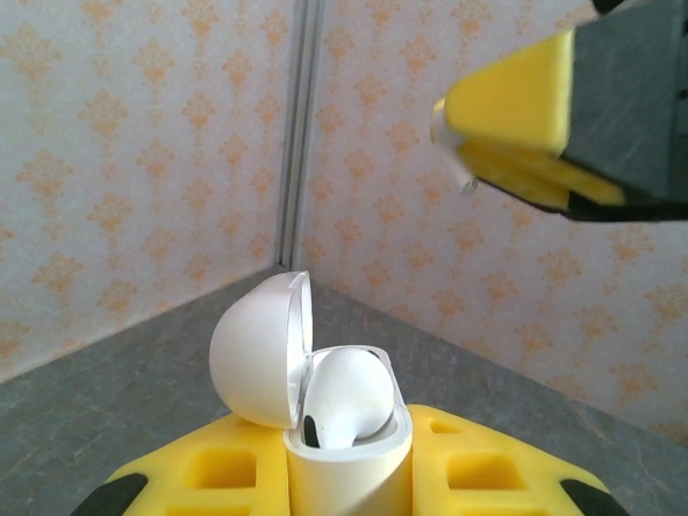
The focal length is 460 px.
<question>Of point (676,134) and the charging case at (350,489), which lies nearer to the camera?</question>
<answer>In the comparison between point (676,134) and the charging case at (350,489), the closer to the camera is the charging case at (350,489).</answer>
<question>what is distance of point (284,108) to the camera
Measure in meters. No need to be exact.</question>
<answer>Point (284,108) lies at roughly 0.79 meters from the camera.</answer>
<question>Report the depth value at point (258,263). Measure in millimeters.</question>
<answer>Measured from the camera, point (258,263) is 878 millimeters away.</answer>
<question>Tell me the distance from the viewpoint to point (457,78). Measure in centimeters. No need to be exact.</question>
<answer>In this image, the depth of point (457,78) is roughly 66 centimeters.</answer>
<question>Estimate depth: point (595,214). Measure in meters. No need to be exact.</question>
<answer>The distance from the camera to point (595,214) is 0.18 meters.</answer>
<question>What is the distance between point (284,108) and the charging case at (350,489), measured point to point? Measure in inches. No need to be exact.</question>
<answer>distance from point (284,108) to the charging case at (350,489) is roughly 31 inches</answer>
